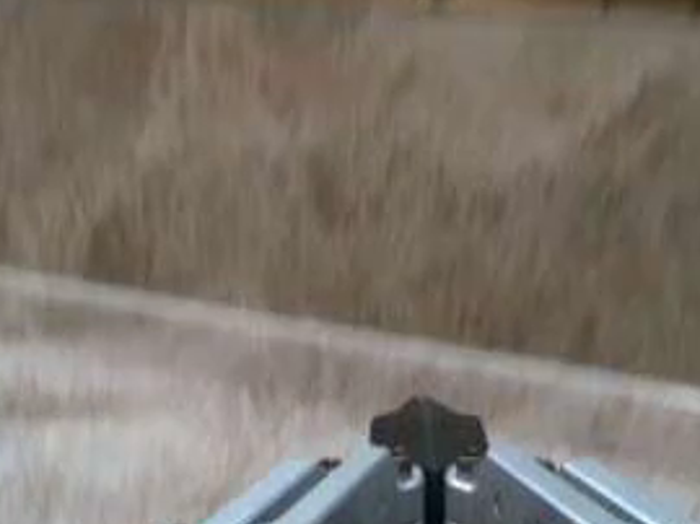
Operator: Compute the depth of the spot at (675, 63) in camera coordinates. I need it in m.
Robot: about 0.337 meters
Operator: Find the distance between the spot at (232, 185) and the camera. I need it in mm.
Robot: about 422 millimeters
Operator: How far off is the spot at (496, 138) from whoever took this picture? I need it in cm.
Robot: about 37.0 centimeters
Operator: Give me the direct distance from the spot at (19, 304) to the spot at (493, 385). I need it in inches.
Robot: about 10.0 inches
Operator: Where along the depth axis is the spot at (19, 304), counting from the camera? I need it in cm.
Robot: about 46.1 centimeters
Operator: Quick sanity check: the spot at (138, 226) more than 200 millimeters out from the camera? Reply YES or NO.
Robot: YES
